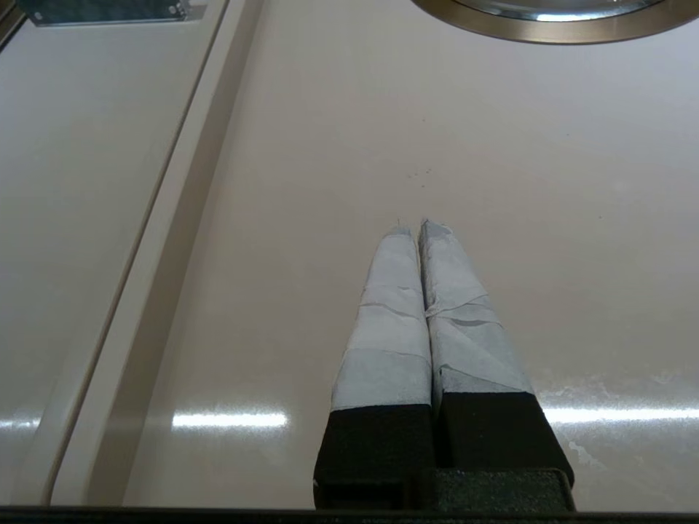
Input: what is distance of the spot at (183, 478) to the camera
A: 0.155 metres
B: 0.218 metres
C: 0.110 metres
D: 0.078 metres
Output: B
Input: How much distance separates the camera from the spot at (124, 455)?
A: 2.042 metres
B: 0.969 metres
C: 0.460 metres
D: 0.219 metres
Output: D
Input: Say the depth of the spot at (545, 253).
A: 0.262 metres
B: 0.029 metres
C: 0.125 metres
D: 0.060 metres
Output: A
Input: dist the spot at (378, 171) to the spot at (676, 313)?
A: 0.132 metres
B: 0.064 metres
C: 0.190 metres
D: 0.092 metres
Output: C
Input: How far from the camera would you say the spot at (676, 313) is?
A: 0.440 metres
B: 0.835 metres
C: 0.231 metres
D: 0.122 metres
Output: C
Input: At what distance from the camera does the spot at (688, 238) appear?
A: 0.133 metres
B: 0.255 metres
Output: B
